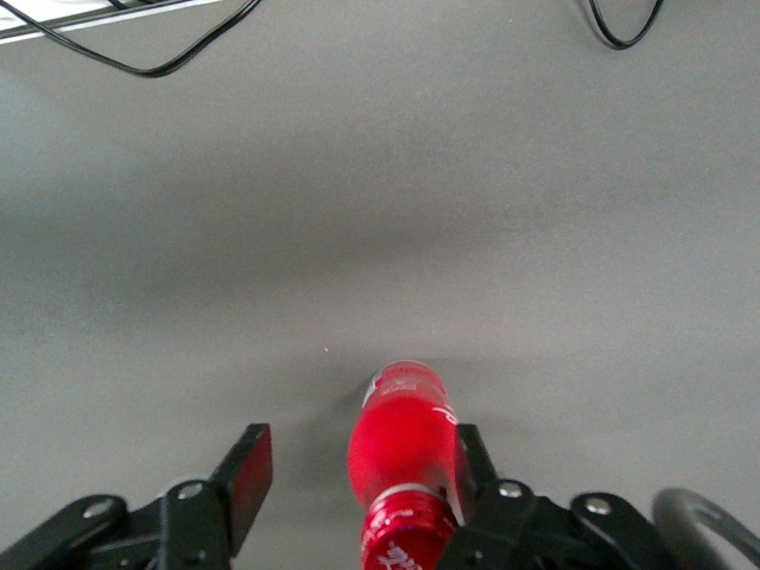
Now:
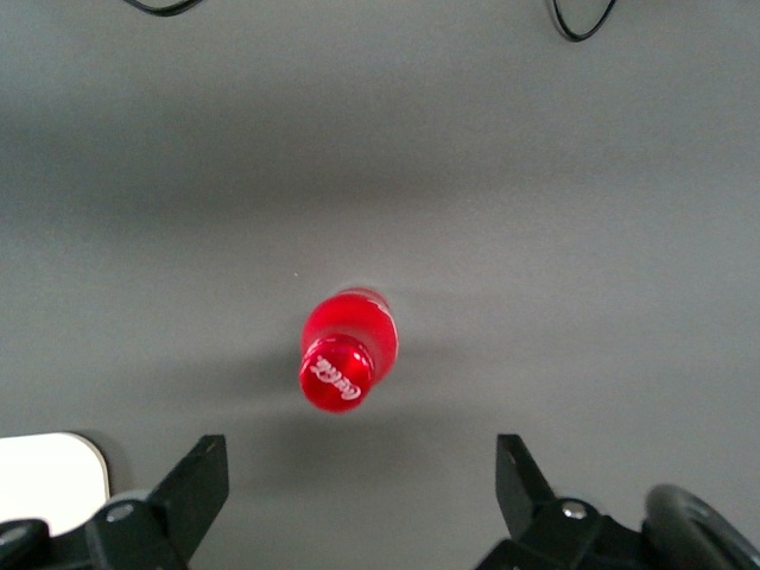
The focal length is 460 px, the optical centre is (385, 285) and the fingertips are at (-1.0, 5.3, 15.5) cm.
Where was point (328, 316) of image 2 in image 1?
[382, 447]
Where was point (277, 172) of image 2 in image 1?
[294, 235]
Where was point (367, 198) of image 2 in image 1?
[400, 254]
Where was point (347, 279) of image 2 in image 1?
[386, 350]
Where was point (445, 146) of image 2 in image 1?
[484, 185]
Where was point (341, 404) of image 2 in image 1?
out of view
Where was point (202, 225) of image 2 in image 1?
[216, 302]
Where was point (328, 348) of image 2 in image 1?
[394, 526]
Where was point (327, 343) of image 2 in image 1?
[391, 517]
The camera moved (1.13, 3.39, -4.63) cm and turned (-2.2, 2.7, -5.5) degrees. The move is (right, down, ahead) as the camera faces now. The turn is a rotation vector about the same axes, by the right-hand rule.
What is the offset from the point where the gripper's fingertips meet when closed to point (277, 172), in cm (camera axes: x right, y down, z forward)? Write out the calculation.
In image 1: (294, 235)
Lens distortion: small
Without the rotation = (294, 235) rotated by (2.2, -2.7, 5.5) degrees = (277, 207)
Parallax in y = 207 - 172 = 35 px
Pixels from centre = 207 - 285 = -78 px
Depth = (focal length · move down - pixels from centre · move ahead) / parallax = (460 · 3.39 - (-78) · (-4.63)) / 35 = (1559.4 - 361.14) / 35 = 1198.26 / 35 = 34.2 cm
Right of the camera = (x - centre x) · depth / focal length = (277 - 385) · 34.2 / 460 = -8.0 cm
Down from the camera = (y - centre y) · depth / focal length = (172 - 285) · 34.2 / 460 = -8.4 cm
From the fingertips = (right, down, depth) - fingertips = (-8.0, -8.4, 34.2) - (-1.0, 5.3, 15.5) = (-7.0, -13.7, 18.7) cm
Between the fingers? no
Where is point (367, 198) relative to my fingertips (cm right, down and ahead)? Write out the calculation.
In image 1: (400, 254)
Lens distortion: small
Without the rotation = (400, 254) rotated by (2.2, -2.7, 5.5) degrees = (382, 237)
Parallax in y = 237 - 198 = 39 px
Pixels from centre = 237 - 285 = -48 px
Depth = (focal length · move down - pixels from centre · move ahead) / parallax = (460 · 3.39 - (-48) · (-4.63)) / 39 = (1559.4 - 222.24) / 39 = 1337.16 / 39 = 34.3 cm
Right of the camera = (x - centre x) · depth / focal length = (367 - 385) · 34.3 / 460 = -1.3 cm
Down from the camera = (y - centre y) · depth / focal length = (198 - 285) · 34.3 / 460 = -6.5 cm
From the fingertips = (right, down, depth) - fingertips = (-1.3, -6.5, 34.3) - (-1.0, 5.3, 15.5) = (-0.3, -11.8, 18.8) cm
Between the fingers? no
